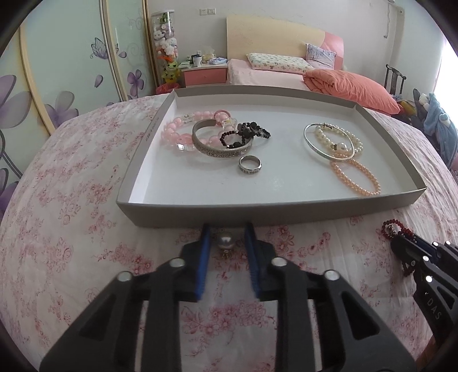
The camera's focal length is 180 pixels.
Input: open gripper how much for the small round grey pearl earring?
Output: 0.5in
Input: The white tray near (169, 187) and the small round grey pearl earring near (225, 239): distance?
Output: 2.9in
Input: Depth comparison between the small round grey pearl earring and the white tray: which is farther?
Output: the white tray
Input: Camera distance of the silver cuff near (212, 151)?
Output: 6.5in
